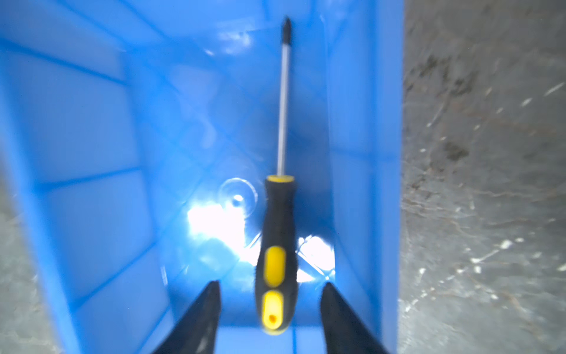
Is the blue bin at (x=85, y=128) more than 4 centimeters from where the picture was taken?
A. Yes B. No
A
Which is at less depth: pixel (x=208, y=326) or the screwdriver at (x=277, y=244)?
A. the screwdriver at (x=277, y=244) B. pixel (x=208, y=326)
B
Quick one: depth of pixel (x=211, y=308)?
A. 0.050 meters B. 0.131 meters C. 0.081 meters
C
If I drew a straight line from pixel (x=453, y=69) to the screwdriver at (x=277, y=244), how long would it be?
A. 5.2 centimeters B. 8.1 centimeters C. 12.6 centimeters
C
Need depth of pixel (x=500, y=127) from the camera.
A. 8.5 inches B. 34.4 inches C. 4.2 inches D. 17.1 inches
C
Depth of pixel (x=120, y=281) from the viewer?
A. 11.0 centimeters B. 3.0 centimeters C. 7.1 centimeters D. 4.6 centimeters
A
